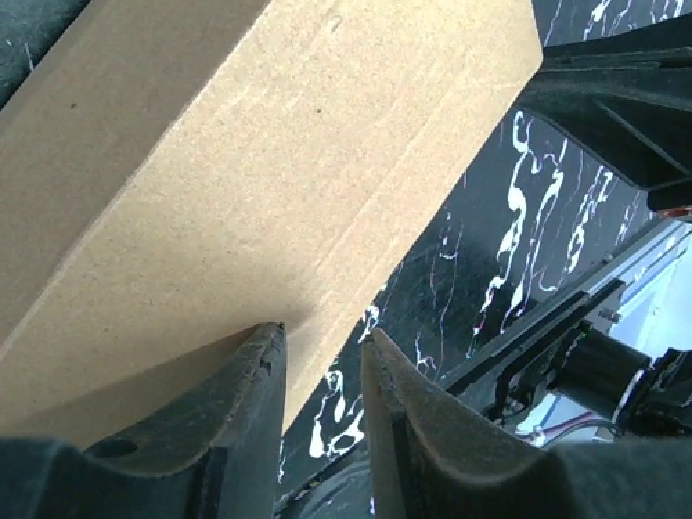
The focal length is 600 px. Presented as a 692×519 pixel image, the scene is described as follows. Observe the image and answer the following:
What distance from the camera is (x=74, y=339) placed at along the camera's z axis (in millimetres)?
109

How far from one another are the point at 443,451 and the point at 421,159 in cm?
10.2

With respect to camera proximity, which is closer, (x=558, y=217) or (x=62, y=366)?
(x=62, y=366)

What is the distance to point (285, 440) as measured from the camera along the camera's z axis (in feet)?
0.871

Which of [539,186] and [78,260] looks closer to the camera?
[78,260]

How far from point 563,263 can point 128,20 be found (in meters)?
0.377

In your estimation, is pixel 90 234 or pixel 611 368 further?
pixel 611 368

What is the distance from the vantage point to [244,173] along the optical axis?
0.120m

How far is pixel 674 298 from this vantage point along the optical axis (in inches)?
28.94

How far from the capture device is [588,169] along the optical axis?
1.296ft

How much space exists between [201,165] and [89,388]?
0.161 feet

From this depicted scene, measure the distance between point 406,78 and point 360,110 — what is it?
16 millimetres

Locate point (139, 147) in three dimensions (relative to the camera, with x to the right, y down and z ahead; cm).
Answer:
(-3.7, -2.0, 10.5)

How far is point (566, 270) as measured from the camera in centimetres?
45.0

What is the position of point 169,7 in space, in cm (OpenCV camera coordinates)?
(-3.5, -4.9, 11.6)

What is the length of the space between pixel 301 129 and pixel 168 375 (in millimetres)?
60

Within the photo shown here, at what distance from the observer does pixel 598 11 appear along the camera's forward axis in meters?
0.313

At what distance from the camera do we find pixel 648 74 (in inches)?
7.77

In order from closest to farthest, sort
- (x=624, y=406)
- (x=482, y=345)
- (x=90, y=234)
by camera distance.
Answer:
(x=90, y=234) < (x=482, y=345) < (x=624, y=406)

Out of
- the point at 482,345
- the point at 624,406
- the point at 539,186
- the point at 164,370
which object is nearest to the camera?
the point at 164,370

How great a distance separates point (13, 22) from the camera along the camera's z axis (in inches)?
4.85

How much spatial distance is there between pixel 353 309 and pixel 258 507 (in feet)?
0.245

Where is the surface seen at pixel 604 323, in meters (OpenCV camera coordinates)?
(0.240, 0.059, 0.560)
